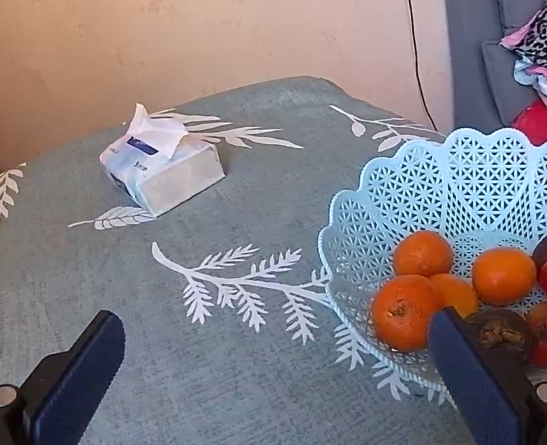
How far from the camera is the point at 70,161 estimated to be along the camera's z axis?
490mm

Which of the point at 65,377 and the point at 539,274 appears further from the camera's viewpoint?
the point at 539,274

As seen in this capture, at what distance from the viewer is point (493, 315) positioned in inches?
6.53

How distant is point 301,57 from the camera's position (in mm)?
1199

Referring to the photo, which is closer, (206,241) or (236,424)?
(236,424)

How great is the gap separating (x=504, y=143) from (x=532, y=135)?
1.189 m

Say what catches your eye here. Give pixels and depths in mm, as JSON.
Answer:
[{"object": "grey-green leaf-print cloth", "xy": [215, 419], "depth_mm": 199}, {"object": "tissue pack", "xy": [162, 170], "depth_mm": 361}]

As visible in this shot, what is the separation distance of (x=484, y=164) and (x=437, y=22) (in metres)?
1.360

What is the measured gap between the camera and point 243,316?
10.14 inches

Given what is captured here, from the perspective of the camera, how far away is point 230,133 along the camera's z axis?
0.500 m

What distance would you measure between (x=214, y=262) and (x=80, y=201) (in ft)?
0.742

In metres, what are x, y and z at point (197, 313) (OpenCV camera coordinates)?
(-0.053, 0.064, 0.266)

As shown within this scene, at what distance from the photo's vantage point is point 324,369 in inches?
8.43

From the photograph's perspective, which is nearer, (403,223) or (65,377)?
(65,377)

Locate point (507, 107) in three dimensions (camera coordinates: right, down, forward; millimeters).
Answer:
(887, -423, 1249)

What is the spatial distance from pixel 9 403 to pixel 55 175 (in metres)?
0.484

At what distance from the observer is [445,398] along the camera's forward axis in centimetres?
18.1

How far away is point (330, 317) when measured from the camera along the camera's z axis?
0.246 m
